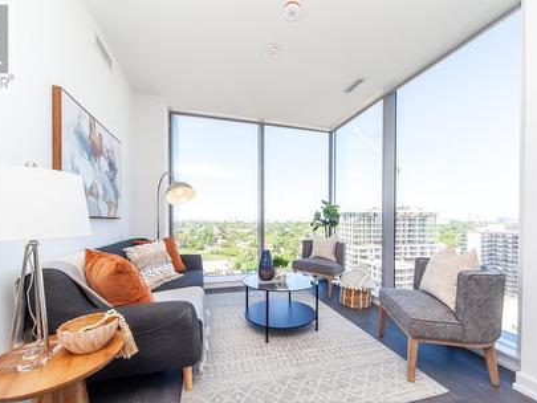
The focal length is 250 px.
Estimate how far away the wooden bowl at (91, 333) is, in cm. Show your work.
Opposite edges: (57, 340), (118, 325)
Actual size ≈ 24.6 cm
Size in pixels = √((118 - 57)² + (340 - 325)²) = 63 px
Distance = focal length × actual size / size in pixels = 250 × 24.6 / 63 = 97.6 cm
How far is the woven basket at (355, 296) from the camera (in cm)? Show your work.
Opposite edges: (339, 298), (371, 298)
Actual size ≈ 38.5 cm
Size in pixels = 371 - 339 = 32 px
Distance = focal length × actual size / size in pixels = 250 × 38.5 / 32 = 300.8 cm
